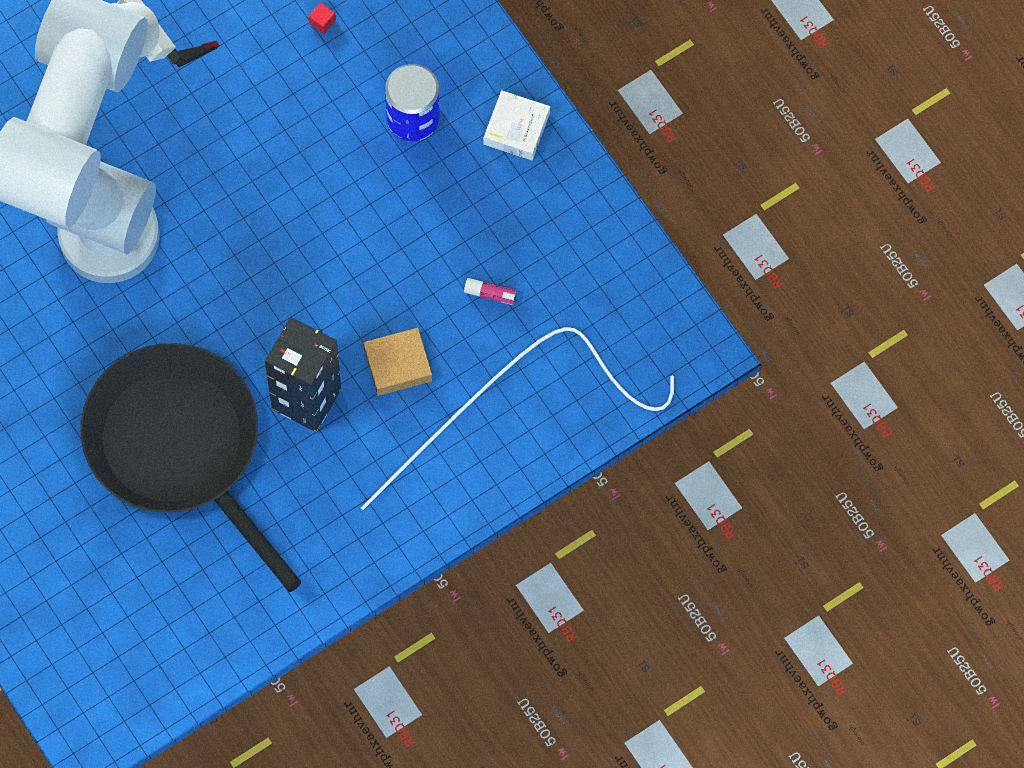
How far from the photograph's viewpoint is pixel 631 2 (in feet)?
20.538

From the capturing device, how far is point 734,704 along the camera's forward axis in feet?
19.324

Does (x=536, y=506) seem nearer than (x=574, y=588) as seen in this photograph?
Yes

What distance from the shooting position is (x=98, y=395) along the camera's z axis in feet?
16.684

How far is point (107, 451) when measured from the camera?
5.091m

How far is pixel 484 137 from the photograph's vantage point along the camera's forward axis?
17.114 ft

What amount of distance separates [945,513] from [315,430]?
1.318 m

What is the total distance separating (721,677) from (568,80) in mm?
1040

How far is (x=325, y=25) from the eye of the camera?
5269 millimetres

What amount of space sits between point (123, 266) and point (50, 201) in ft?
1.637

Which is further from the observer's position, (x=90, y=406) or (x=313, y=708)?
(x=313, y=708)

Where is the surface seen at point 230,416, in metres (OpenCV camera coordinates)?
(-0.383, 0.044, 5.109)

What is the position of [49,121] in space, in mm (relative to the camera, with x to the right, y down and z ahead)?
(-580, -329, 4710)

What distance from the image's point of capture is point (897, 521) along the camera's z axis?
19.643 feet

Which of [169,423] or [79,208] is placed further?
[169,423]

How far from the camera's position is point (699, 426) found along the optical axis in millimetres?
6031

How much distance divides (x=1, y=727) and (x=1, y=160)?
57.85 inches
